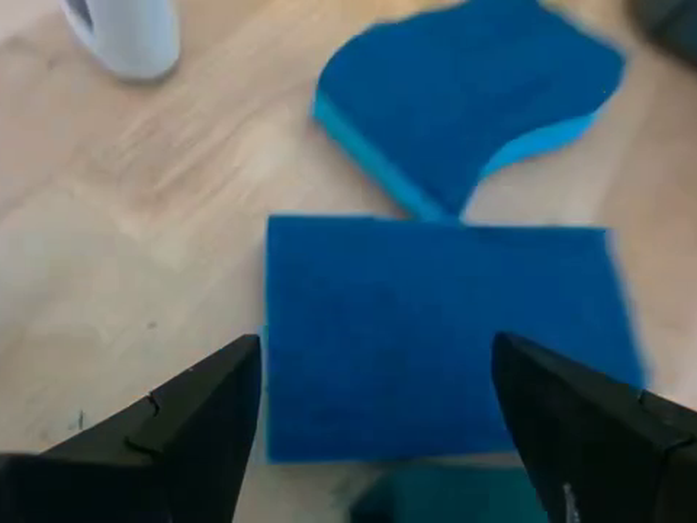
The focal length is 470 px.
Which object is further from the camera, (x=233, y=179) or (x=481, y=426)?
(x=233, y=179)

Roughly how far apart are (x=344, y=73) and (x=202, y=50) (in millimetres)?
53

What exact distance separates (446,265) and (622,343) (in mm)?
55

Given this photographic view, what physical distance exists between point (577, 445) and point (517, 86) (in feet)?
0.411

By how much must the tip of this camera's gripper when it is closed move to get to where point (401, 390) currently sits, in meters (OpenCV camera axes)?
(0.007, 0.012, 0.008)

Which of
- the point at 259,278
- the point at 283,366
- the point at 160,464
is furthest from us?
the point at 259,278

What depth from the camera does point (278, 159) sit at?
151 millimetres

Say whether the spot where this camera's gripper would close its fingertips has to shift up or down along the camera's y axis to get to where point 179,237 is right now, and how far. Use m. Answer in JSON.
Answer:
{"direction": "up", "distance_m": 0.027}

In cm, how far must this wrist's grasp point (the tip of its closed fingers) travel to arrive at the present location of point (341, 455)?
2.6

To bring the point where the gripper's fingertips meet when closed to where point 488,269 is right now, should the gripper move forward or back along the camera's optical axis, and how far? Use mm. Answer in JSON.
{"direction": "forward", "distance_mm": 26}

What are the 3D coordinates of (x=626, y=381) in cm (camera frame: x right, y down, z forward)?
(7.7, 3.3, 13.2)

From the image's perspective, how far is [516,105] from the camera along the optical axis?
0.159 metres

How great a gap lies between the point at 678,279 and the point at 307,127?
139 millimetres

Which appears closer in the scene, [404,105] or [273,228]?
[273,228]

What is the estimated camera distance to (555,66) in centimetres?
17.0

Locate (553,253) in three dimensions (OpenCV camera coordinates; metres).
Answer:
(0.061, -0.002, 0.142)

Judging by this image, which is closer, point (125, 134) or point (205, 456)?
point (205, 456)

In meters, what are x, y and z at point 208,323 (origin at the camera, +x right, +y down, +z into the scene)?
(-0.039, 0.017, 0.128)

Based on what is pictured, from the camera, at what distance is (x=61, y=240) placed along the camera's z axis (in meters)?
0.127

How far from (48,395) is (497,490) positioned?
0.111 metres

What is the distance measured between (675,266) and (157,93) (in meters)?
0.187

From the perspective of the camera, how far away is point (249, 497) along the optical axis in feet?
0.374

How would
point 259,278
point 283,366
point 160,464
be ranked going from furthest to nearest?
point 259,278
point 283,366
point 160,464

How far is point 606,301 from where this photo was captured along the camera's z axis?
14.0 centimetres

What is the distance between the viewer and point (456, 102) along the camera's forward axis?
6.07 inches

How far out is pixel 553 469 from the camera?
8.4 cm

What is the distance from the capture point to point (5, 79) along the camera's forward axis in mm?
141
